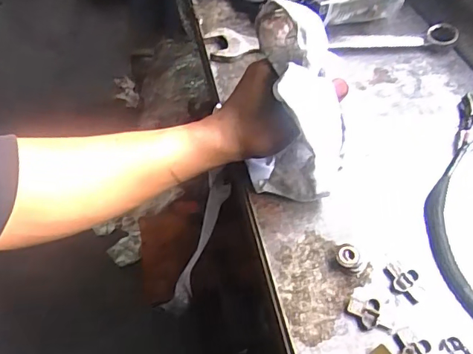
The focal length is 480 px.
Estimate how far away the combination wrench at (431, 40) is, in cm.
52.3
